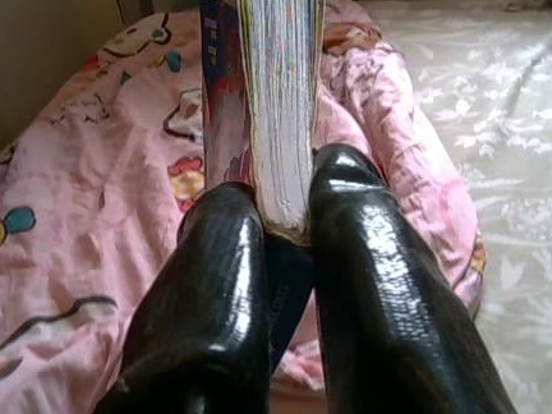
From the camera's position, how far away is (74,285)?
586 millimetres

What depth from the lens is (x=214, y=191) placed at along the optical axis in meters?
0.083

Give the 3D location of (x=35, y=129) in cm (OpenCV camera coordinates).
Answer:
(-39.5, -12.5, 82.5)

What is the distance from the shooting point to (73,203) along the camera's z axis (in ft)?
2.341

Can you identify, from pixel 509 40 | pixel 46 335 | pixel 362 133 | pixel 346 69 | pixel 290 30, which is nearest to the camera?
pixel 290 30

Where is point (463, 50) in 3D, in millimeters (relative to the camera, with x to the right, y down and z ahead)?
(381, -320, 1059)

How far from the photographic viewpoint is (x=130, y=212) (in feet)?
2.268

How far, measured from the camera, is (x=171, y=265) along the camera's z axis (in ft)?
0.229

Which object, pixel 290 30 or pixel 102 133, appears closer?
pixel 290 30

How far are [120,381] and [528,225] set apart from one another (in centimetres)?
66.6

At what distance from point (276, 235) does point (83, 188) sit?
72.3 centimetres

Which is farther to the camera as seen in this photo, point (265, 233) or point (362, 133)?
point (362, 133)

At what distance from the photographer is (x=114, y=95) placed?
0.957 meters

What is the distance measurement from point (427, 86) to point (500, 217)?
37.7 centimetres

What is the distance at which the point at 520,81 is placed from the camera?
93.5 centimetres

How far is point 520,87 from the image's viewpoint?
920mm

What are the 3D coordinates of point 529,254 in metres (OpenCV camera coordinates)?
(0.298, 0.057, 0.603)

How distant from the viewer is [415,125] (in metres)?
0.775

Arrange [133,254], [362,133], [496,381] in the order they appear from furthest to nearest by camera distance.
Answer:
[362,133]
[133,254]
[496,381]

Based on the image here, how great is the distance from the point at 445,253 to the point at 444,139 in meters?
0.305

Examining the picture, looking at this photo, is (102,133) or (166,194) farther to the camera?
(102,133)

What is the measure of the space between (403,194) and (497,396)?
586mm

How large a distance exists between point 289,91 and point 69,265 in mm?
584
